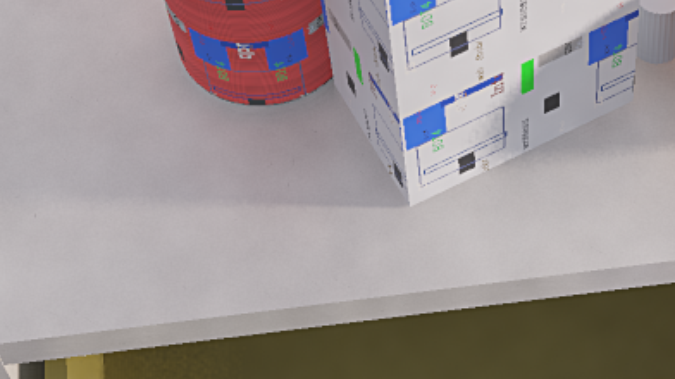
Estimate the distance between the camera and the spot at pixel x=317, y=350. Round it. About 79 cm.
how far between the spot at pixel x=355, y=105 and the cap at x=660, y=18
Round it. About 11 cm.
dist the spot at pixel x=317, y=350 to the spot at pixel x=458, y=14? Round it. About 22 cm.
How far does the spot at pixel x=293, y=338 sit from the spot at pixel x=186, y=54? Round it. About 14 cm.
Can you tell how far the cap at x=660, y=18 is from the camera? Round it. About 70 cm.
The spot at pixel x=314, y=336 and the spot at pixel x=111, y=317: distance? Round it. About 13 cm.
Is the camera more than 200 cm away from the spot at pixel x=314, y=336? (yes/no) No.
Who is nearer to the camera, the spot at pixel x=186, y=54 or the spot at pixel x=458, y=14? The spot at pixel x=458, y=14.
